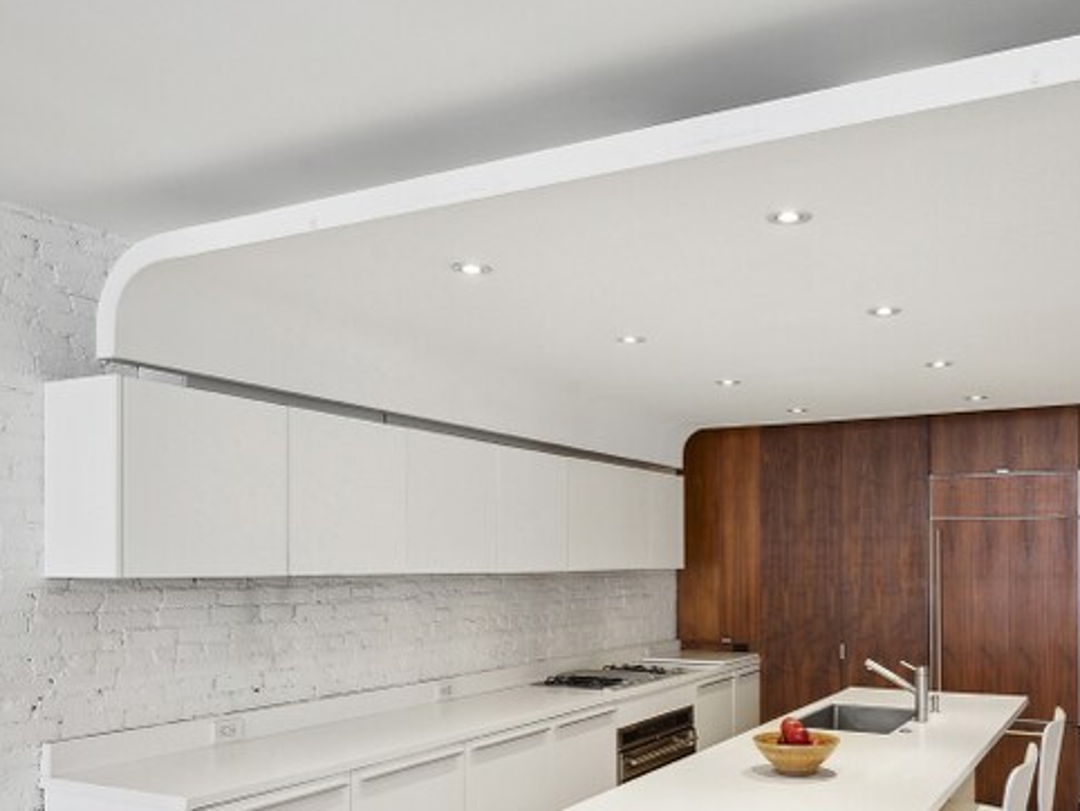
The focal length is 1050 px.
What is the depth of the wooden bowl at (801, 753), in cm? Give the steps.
Edge pixels: (753, 741), (839, 742)
Actual span ≈ 25.3 cm
Span in pixels = sqrt((839 - 753)^2 + (742 - 741)^2) = 86 px
Distance from the camera = focal length * actual span / span in pixels = 1050 * 25.3 / 86 = 308.9 cm
